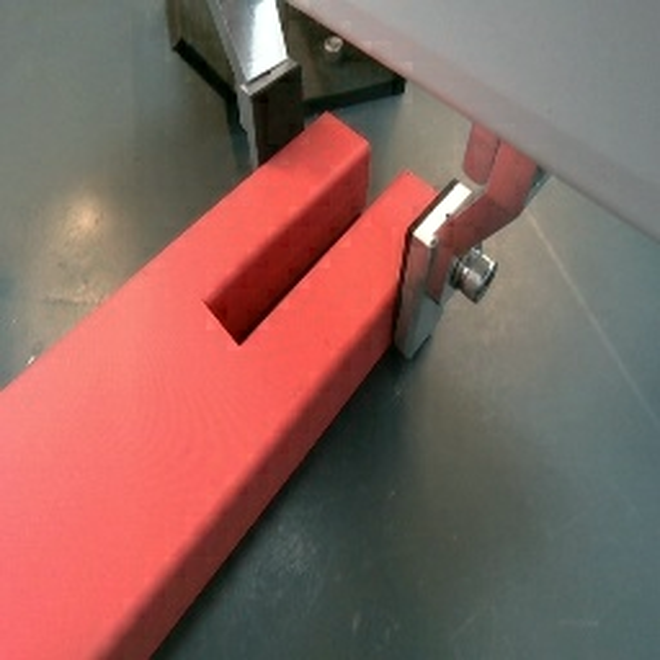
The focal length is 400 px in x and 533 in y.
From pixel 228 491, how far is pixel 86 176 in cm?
14.1

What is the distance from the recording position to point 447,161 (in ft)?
0.594

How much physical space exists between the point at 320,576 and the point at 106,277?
11.5cm

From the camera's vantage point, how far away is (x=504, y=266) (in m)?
0.155

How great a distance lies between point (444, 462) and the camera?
0.401 ft

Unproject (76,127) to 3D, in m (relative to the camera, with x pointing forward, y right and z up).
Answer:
(0.194, -0.120, 0.074)

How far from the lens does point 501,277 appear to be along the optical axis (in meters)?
0.153

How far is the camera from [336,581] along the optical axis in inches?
4.28

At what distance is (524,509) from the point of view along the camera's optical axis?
0.381 feet

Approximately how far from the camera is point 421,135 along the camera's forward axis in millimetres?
189

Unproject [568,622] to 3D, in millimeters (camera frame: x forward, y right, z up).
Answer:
(104, 64, -57)

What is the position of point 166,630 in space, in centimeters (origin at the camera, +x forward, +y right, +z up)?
(9.9, -3.9, -5.6)

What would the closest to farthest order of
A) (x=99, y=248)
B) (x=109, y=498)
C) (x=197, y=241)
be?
(x=109, y=498) < (x=197, y=241) < (x=99, y=248)

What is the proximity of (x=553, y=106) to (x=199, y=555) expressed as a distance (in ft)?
0.328

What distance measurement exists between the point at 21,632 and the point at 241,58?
0.432 feet

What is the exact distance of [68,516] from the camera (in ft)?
0.309

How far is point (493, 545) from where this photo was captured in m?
0.112

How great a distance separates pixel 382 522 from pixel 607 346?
0.093 m

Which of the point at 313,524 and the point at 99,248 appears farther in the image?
the point at 99,248

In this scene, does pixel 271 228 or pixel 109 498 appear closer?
pixel 109 498

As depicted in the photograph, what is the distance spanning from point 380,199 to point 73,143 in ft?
0.492

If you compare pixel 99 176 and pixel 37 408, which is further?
pixel 99 176

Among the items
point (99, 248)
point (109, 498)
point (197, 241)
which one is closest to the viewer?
point (109, 498)
